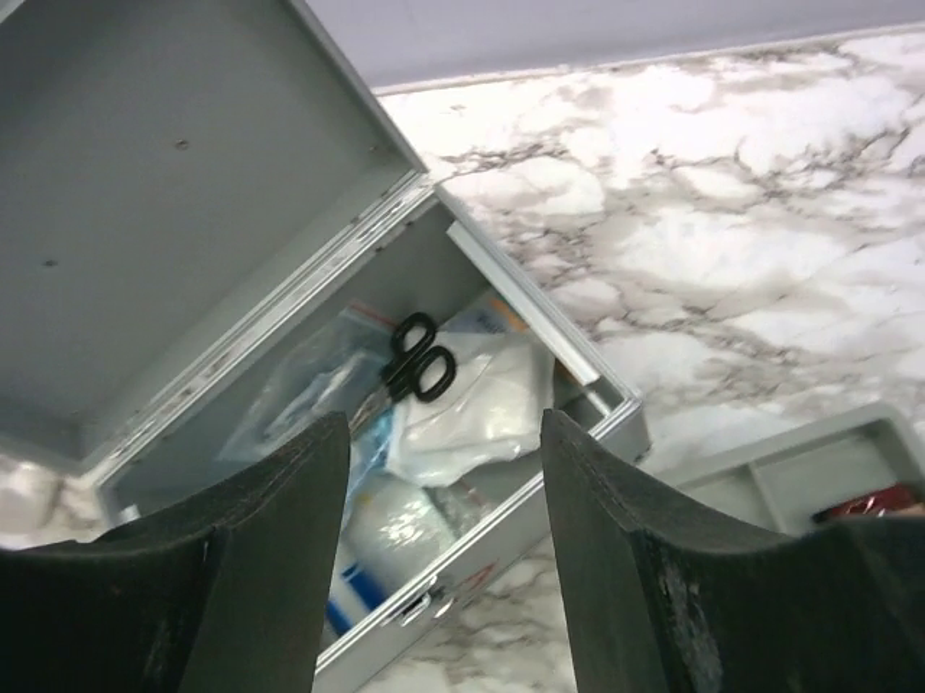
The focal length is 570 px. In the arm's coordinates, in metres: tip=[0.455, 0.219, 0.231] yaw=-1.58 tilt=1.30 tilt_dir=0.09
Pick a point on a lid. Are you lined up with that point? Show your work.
Lid: at (191, 143)
Going straight down, the gripper lands at: (527, 483)
Offset right in the image ≈ -0.134 m
Offset up in the image ≈ 0.155 m
Image right, in the arm's axes = (cos(yaw), sin(yaw)) = (cos(-1.58), sin(-1.58)) = (-0.009, -1.000)
Image up, in the arm's axes = (-sin(yaw), cos(yaw)) = (1.000, -0.009)
Move = offset right × image right + offset up × image up = -0.134 × (-0.009, -1.000) + 0.155 × (1.000, -0.009) = (0.156, 0.133) m
New position = tip + move = (0.455, 0.219) + (0.156, 0.133) = (0.611, 0.352) m
Length of the move = √(0.156² + 0.133²) = 0.205 m
Lined up (within 0.02 m)? 0.205 ≥ 0.02, so no
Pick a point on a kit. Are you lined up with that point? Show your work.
Kit: at (217, 202)
Going straight down, the gripper lands at: (527, 483)
Offset right in the image ≈ -0.142 m
Offset up in the image ≈ 0.144 m
Image right, in the arm's axes = (cos(yaw), sin(yaw)) = (cos(-1.58), sin(-1.58)) = (-0.009, -1.000)
Image up, in the arm's axes = (-sin(yaw), cos(yaw)) = (1.000, -0.009)
Move = offset right × image right + offset up × image up = -0.142 × (-0.009, -1.000) + 0.144 × (1.000, -0.009) = (0.145, 0.141) m
New position = tip + move = (0.455, 0.219) + (0.145, 0.141) = (0.600, 0.360) m
Length of the move = √(0.145² + 0.141²) = 0.202 m
Lined up (within 0.02 m)? 0.202 ≥ 0.02, so no
